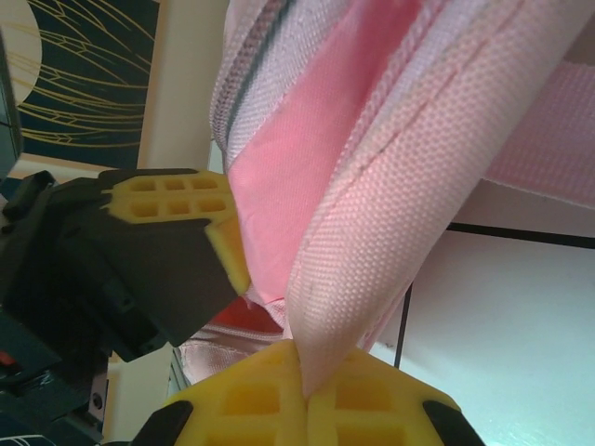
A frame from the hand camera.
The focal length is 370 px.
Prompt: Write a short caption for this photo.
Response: Robot gripper holding pink fabric

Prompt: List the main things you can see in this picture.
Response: pink fabric bag, yellow and black grippers, white tiles, dark picture with gold lines

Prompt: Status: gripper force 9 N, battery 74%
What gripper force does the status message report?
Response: 9 N

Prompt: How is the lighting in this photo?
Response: Soft and a bit dim, with glare on the white tiles

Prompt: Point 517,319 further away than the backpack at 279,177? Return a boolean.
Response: true

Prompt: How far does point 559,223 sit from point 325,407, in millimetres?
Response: My estimate is 122 millimetres.

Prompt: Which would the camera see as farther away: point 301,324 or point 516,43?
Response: Looks like point 301,324.

